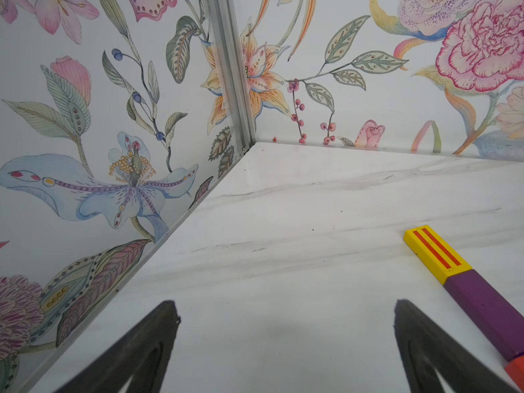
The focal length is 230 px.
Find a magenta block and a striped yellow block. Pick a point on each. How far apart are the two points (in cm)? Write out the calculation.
Magenta block: pixel (511, 333), depth ~ 16.3 cm
Striped yellow block: pixel (440, 258), depth ~ 21.7 cm
Difference across the image ~ 3.9 cm
Depth difference = 21.7 - 16.3 = 5.4 cm
Distance = sqrt(difference across the image**2 + depth difference**2) = sqrt(3.9**2 + 5.4**2) = 6.7 cm
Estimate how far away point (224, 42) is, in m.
0.423
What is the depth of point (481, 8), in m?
0.324
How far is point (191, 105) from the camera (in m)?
0.391
